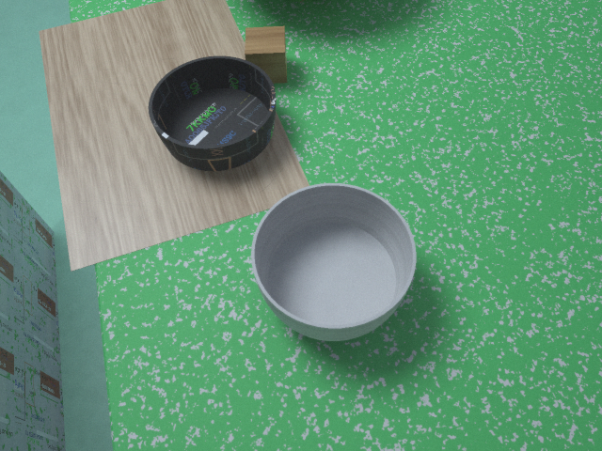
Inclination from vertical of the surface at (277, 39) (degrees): 90
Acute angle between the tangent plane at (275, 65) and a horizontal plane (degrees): 90
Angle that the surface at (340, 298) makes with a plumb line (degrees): 90
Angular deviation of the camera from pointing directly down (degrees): 31
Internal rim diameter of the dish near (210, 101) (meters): 0.11
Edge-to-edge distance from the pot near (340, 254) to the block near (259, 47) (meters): 0.16
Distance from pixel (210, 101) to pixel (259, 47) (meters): 0.07
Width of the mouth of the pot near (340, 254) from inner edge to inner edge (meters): 0.11
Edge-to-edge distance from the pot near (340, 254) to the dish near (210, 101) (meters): 0.08
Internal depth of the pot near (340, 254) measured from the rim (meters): 0.04
